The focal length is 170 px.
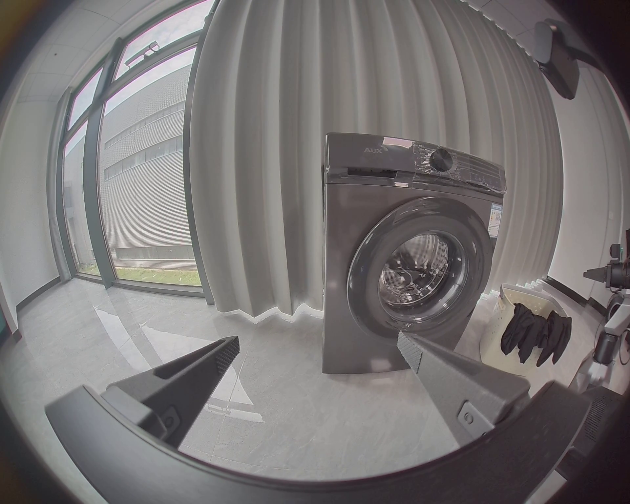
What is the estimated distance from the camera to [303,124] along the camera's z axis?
2.218 ft

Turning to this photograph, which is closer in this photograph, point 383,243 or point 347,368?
point 383,243

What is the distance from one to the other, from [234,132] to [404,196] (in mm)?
757

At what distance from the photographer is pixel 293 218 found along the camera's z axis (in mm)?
810

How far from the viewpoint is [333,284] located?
1.546 feet

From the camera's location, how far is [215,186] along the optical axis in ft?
2.488

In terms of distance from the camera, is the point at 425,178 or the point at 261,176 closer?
the point at 425,178

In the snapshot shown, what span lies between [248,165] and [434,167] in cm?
75.0

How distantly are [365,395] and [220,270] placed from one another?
938mm

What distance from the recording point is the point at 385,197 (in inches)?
15.18

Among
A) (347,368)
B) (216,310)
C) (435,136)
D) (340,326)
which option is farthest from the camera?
(216,310)

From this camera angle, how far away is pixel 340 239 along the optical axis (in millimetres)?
429

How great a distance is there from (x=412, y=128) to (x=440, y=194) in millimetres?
607

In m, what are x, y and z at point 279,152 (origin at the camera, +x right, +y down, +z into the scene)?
(-0.157, -0.440, 0.678)

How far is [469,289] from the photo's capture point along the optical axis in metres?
0.421

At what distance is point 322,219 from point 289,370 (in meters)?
0.696

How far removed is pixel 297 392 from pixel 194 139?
1222 millimetres

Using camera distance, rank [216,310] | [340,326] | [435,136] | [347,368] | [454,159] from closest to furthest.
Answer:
[454,159], [340,326], [347,368], [435,136], [216,310]

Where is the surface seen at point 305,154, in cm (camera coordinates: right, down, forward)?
(-4.3, -45.5, 73.1)

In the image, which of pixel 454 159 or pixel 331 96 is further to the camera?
pixel 331 96

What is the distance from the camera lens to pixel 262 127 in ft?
2.246

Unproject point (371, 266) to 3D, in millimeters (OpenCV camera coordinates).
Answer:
(143, 36, 413)

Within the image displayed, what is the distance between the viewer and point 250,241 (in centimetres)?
82.5
